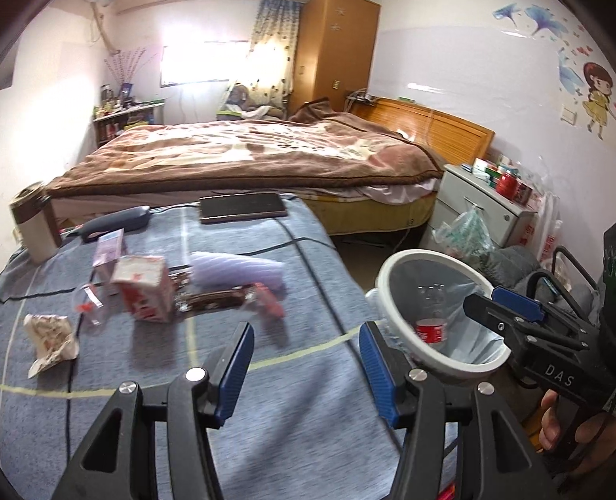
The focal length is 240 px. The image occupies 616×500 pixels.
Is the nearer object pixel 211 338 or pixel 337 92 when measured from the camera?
pixel 211 338

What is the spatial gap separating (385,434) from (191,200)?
71.5 cm

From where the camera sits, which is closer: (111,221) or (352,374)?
(352,374)

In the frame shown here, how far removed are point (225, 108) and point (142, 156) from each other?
1.717 m

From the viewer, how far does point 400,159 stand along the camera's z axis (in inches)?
40.36

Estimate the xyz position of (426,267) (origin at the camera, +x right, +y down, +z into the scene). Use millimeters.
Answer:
(211, 29, 398)

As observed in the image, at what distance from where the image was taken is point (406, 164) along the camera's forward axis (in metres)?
1.000

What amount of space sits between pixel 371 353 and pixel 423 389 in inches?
1.30

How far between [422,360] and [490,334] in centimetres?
19.0

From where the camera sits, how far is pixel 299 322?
252 mm

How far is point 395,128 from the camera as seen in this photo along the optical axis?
1.608m

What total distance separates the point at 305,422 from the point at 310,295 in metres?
0.148

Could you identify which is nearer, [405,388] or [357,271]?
[405,388]

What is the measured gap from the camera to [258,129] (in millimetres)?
1489

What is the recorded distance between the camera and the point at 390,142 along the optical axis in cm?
117.7

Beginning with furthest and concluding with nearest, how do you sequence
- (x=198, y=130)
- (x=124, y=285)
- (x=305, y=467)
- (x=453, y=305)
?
(x=198, y=130) → (x=453, y=305) → (x=124, y=285) → (x=305, y=467)

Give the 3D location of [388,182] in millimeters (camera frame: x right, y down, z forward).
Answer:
(322, -272, 919)

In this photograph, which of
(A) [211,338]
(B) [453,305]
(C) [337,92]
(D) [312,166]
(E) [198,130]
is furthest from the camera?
(C) [337,92]

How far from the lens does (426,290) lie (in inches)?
15.00

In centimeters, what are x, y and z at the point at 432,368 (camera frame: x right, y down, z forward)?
(14.3, 13.3, 22.8)

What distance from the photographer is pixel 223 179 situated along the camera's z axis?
27.05 inches

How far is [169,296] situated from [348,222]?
0.775 meters

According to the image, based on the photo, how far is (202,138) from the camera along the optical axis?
45.95 inches
